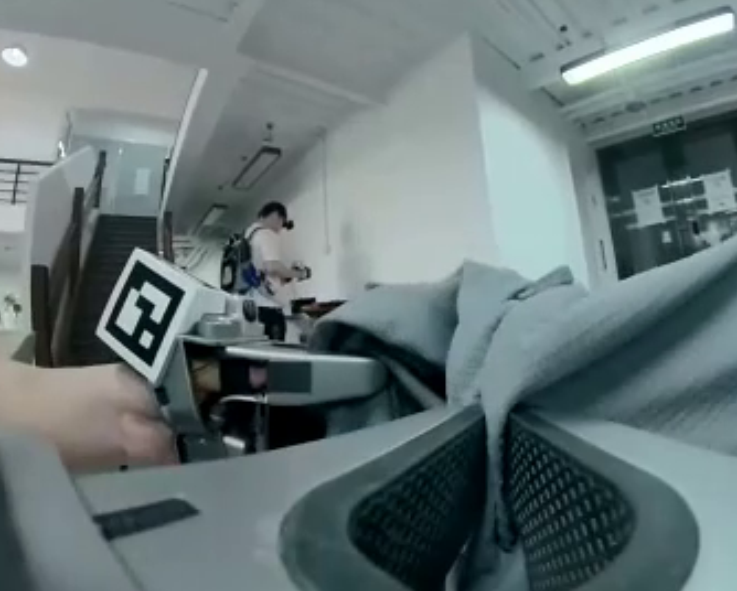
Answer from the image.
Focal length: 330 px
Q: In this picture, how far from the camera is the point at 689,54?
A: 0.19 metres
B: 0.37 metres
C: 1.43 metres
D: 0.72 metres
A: C
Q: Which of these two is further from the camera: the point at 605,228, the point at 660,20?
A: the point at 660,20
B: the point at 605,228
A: B
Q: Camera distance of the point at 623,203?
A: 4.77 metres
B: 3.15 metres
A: B
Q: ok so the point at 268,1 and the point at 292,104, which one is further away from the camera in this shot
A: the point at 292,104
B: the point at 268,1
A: A
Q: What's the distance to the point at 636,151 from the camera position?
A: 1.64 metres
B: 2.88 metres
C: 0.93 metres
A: B
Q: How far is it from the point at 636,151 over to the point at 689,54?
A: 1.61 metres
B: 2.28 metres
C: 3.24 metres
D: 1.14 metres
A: A
